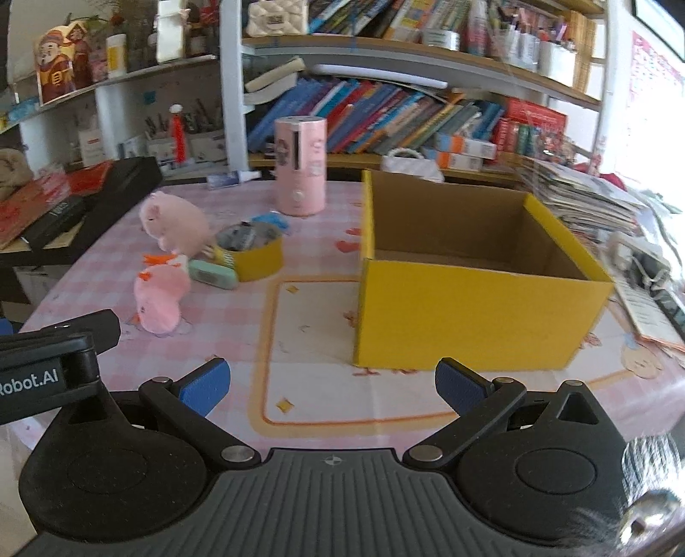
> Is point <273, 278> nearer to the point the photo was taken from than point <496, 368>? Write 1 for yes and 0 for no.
0
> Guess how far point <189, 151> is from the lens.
797 mm.
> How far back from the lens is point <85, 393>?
71 mm.
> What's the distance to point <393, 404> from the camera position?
260 mm.
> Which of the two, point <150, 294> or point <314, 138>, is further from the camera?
Point <314, 138>.
